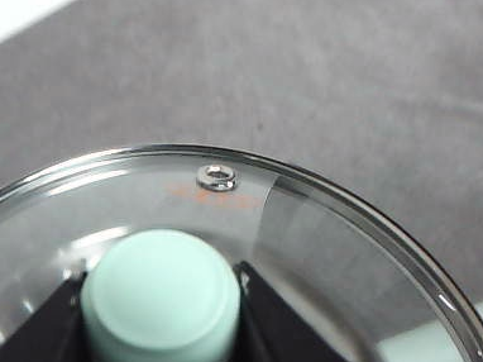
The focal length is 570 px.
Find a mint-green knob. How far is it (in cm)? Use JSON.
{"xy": [161, 293], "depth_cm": 10.4}
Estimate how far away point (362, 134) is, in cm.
48.5
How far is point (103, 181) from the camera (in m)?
0.19
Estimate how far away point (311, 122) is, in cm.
49.9
